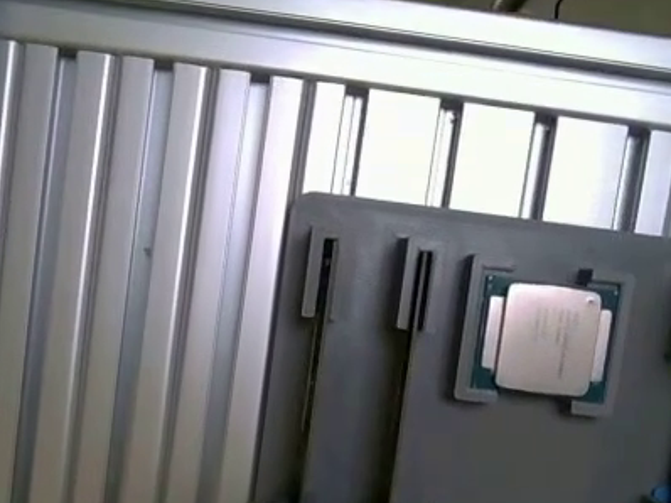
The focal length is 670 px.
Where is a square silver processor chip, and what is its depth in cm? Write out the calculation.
Location: (550, 321)
Opposite edges: (542, 391), (555, 286)
Size in the image = sqrt((555 - 542)**2 + (391 - 286)**2) = 106 px
Physical size ~ 4.1 cm
Distance = focal length * physical size / size in the image = 670 * 4.1 / 106 = 25.9 cm
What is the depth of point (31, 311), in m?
0.279
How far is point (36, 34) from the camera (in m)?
0.269
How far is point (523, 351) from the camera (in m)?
0.258
